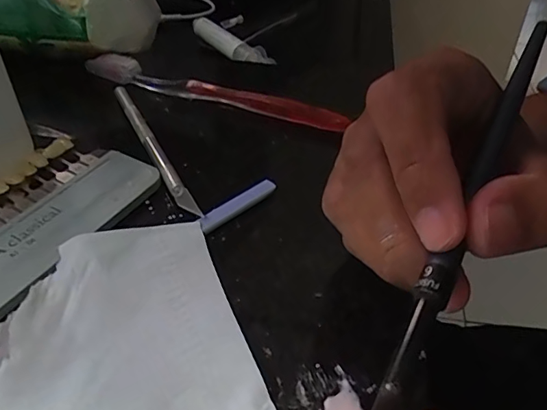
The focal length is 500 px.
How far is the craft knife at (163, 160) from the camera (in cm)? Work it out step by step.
Opposite edges: (115, 88), (194, 214)
Physical span across the view ≈ 8.3 cm
Apparent span = √((194 − 115)² + (214 − 88)²) = 149 px
Depth = focal length × physical span / apparent span = 500 × 8.3 / 149 = 27.9 cm
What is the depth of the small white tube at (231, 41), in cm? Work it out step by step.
Opposite edges: (193, 20), (275, 64)
Physical span across the view ≈ 7.6 cm
Apparent span = √((275 − 193)² + (64 − 20)²) = 93 px
Depth = focal length × physical span / apparent span = 500 × 7.6 / 93 = 40.9 cm
